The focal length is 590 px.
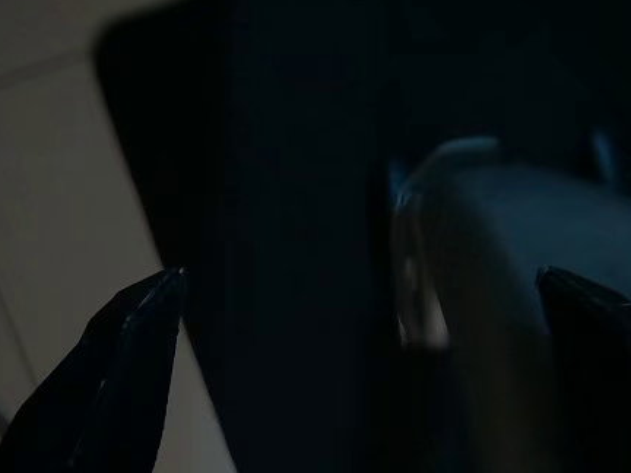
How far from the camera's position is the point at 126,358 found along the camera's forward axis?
0.081 m

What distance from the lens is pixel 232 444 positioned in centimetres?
64.0

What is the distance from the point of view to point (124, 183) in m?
0.581

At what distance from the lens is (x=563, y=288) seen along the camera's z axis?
0.323 ft

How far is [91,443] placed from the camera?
70mm

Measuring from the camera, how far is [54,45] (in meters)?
0.548

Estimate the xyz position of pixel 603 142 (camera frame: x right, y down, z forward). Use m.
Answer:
(0.273, -0.089, 0.547)

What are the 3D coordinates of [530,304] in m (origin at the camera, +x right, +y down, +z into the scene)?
(0.042, 0.013, 0.114)

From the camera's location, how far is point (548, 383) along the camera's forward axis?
4.12 inches

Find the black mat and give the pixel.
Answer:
(291, 159)

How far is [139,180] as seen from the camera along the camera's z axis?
578mm
